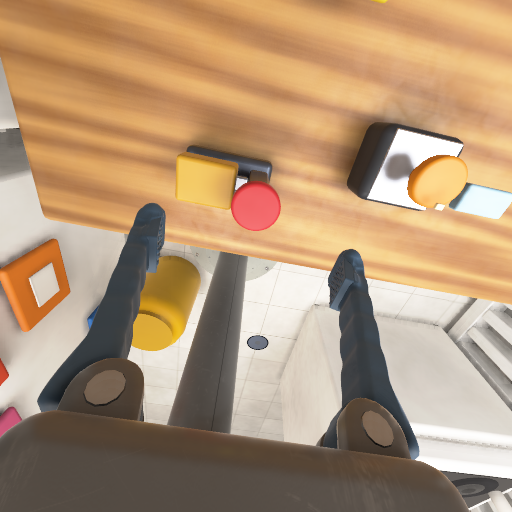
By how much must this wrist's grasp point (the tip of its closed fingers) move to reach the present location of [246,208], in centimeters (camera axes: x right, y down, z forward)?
(-0.7, -4.1, 6.8)

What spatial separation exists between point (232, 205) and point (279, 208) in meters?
0.05

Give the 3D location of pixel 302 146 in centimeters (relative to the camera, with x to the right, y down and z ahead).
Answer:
(6.5, -15.3, 33.3)

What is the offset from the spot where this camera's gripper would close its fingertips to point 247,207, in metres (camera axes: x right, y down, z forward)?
(-0.006, -0.042, 0.068)

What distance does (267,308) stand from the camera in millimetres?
1676

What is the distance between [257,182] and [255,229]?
0.160 ft

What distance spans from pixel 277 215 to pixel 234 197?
0.05 meters

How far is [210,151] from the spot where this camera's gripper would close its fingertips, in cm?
20.3

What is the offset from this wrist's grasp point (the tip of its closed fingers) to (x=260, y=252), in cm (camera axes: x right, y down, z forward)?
(1.0, 0.2, 24.5)

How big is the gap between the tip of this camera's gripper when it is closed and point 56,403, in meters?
0.13

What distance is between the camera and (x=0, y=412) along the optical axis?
780 mm

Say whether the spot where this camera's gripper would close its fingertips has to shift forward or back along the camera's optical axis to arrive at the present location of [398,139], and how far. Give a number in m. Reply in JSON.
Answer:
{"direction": "forward", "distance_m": 0.089}

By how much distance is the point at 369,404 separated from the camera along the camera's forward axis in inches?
2.96

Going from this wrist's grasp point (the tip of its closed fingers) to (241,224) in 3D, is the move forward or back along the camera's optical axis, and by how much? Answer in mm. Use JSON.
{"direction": "forward", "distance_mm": 77}

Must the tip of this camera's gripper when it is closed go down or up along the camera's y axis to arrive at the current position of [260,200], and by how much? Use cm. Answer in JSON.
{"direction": "up", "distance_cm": 4.8}

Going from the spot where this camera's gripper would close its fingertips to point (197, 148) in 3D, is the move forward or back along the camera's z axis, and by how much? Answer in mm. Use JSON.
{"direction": "forward", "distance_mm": 141}

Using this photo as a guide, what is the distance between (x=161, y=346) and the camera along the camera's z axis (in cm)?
120.2

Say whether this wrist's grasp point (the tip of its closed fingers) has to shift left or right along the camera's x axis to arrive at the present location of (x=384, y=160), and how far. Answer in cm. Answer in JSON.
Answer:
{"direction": "right", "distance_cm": 15.2}

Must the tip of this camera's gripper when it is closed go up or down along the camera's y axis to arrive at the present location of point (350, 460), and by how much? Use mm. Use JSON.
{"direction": "down", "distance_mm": 53}

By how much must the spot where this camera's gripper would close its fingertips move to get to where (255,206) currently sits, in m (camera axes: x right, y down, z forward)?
(0.002, -0.043, 0.067)
